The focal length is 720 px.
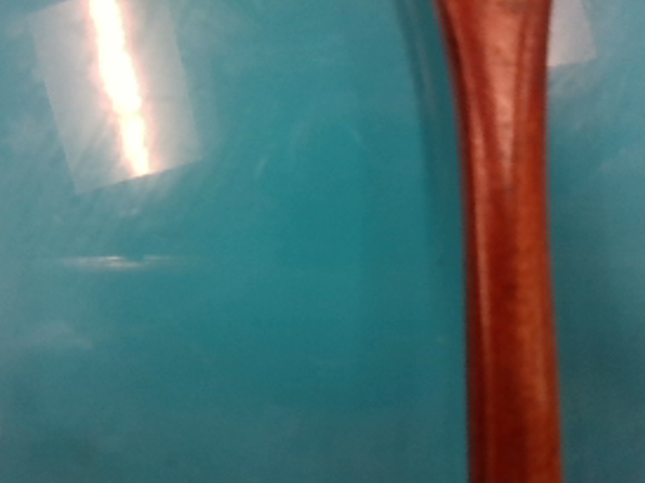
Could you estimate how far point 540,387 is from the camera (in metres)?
0.068

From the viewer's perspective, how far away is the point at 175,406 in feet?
0.261

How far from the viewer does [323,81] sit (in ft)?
0.258

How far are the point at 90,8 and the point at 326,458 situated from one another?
0.055 meters

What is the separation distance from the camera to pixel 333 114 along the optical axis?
0.079m

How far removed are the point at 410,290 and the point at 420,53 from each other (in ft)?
0.085

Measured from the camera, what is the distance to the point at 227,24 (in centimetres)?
7.9

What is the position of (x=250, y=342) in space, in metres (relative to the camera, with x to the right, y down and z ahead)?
(-0.008, 0.011, 0.080)

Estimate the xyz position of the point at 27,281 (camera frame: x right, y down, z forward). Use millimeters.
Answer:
(-32, 4, 79)

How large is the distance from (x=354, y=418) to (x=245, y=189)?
0.028 meters

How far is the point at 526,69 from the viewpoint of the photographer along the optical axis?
6.9 cm

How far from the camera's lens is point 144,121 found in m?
0.079

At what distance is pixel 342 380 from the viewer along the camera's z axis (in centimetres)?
8.0

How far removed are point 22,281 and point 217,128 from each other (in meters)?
0.027

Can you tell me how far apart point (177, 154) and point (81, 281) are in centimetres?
1.7

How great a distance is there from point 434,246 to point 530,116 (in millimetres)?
18

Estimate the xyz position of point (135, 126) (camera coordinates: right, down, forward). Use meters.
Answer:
(-0.020, -0.013, 0.079)

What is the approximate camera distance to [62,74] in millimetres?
79
